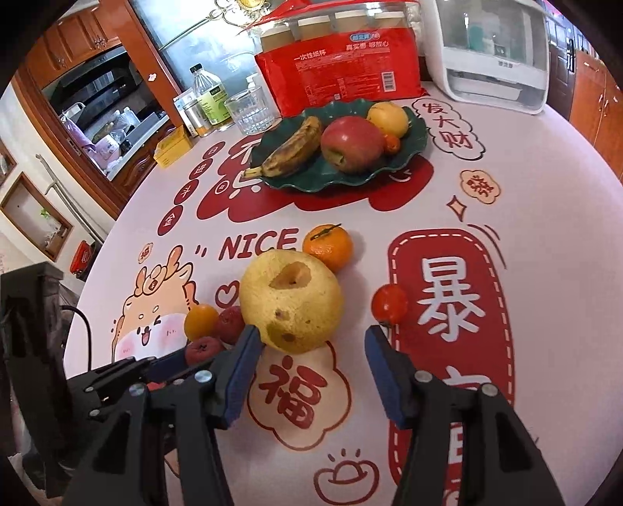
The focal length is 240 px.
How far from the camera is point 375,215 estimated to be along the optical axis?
0.216m

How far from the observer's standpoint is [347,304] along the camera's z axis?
0.180 m

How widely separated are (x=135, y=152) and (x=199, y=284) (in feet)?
4.849

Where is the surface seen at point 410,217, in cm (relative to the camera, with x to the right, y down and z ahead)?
(9.1, -4.7, 20.4)

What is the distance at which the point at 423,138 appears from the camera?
0.222 meters

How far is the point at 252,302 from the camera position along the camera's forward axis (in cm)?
14.0

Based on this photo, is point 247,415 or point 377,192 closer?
point 247,415

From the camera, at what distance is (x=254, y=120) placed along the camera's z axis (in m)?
0.394

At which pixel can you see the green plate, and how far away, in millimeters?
(417,144), 223 millimeters

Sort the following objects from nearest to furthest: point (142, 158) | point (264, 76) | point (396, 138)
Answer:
point (396, 138) → point (264, 76) → point (142, 158)

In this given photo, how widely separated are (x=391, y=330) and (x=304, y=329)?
0.069 m

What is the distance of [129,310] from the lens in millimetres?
258

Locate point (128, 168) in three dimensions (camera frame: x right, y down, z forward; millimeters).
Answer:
(-1105, -598, 1022)

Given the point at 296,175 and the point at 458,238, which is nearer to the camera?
the point at 458,238

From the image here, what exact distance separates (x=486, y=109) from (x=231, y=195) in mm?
477

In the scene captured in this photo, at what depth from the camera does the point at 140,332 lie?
0.230 m

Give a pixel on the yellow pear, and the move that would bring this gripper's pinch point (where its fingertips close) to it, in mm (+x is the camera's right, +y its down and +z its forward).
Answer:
(291, 300), offset (-13, -19, 2)

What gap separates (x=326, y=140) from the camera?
216mm

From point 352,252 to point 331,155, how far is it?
0.106m
